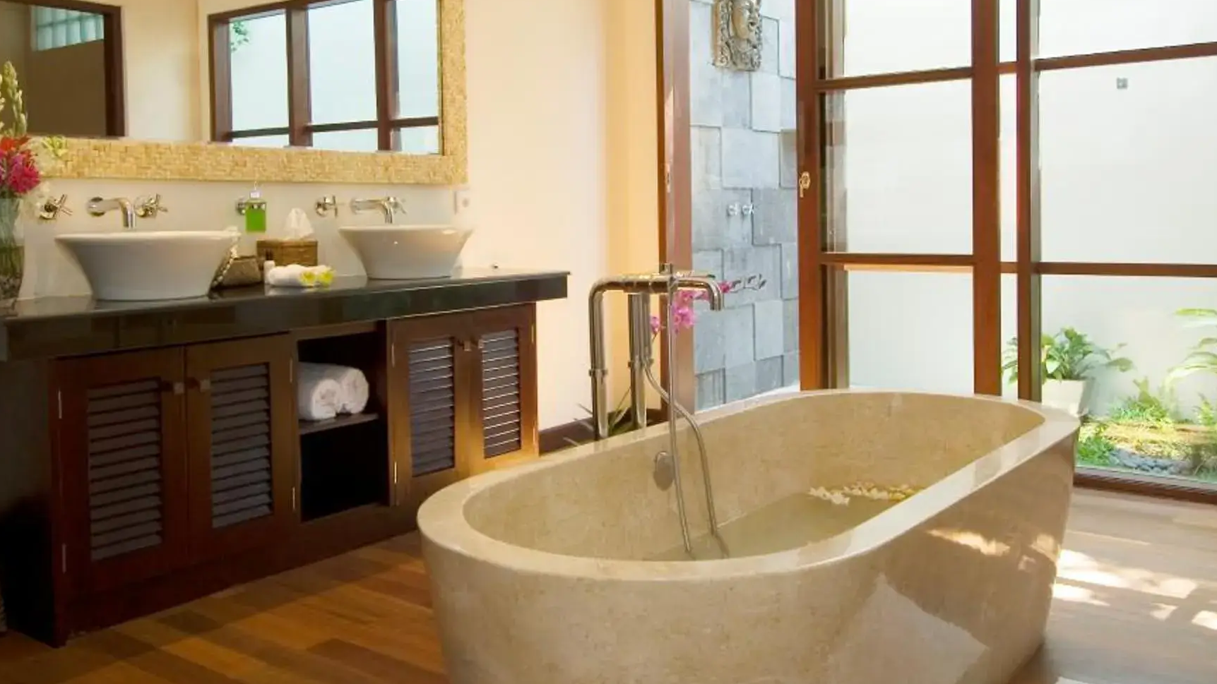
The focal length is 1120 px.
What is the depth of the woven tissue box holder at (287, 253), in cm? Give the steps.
Endpoints: (255, 252), (318, 250)
Actual size ≈ 20.2 cm
Size in the image = sqrt((318 - 255)^2 + (252 - 250)^2) = 63 px
Distance from the camera = focal length * actual size / size in the image = 1120 * 20.2 / 63 = 359.1 cm
